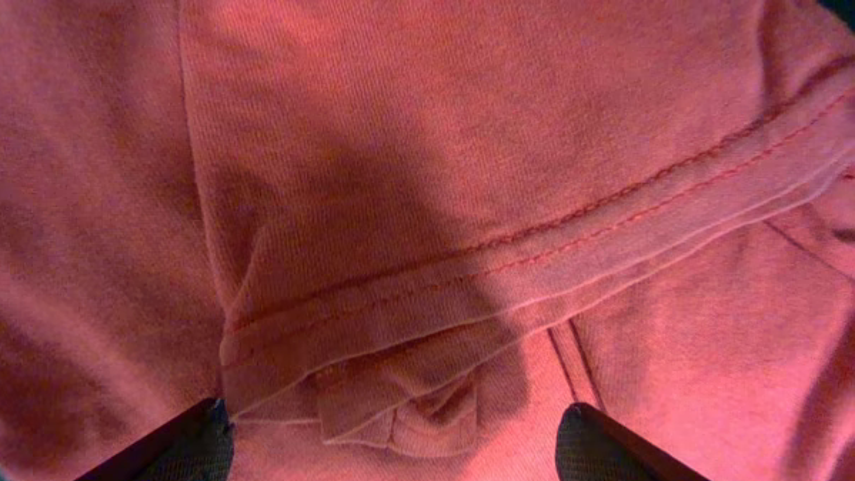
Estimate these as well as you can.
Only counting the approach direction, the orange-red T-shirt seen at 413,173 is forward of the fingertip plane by 1.1 in.
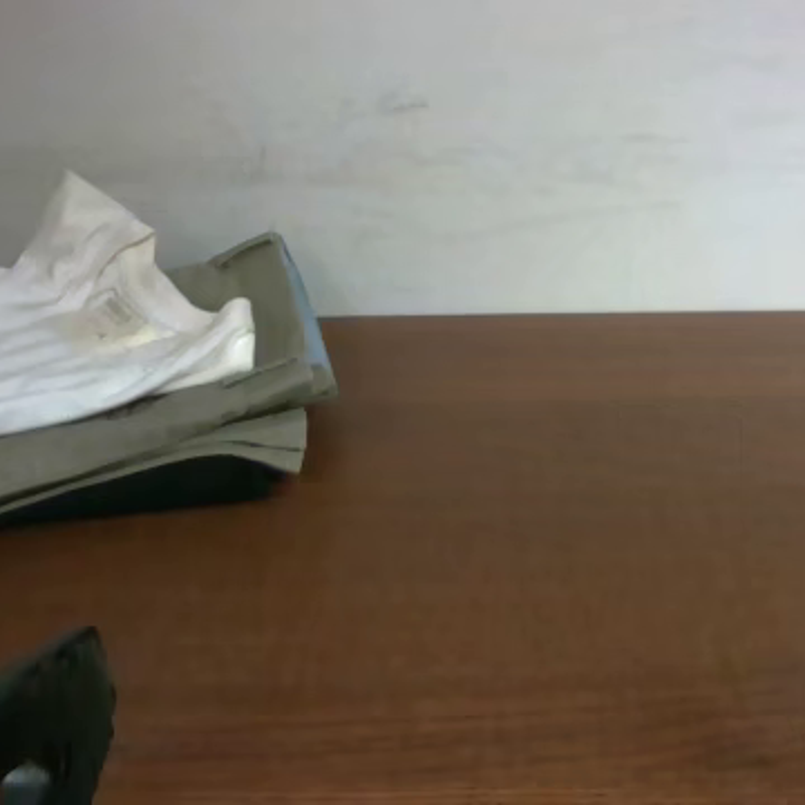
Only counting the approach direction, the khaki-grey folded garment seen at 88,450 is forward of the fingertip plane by 10.1 in.
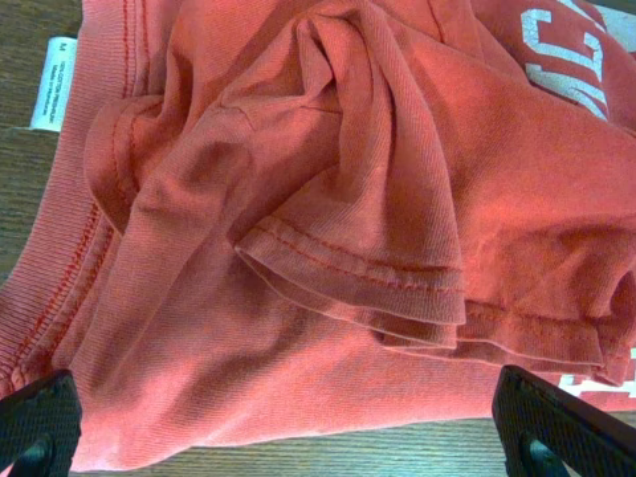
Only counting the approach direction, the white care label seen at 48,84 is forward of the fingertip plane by 3.4 in.
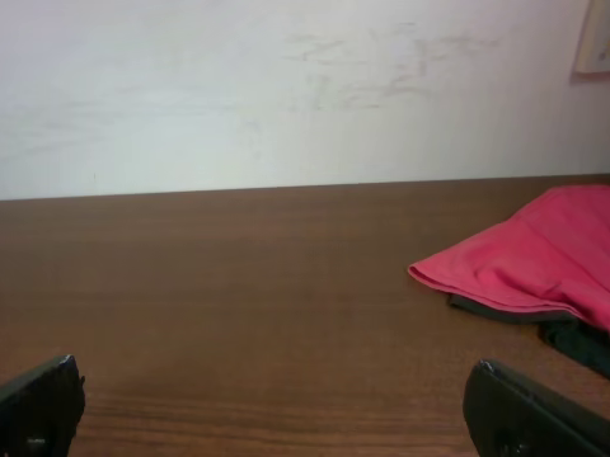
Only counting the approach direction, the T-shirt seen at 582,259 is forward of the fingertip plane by 10.1 in.
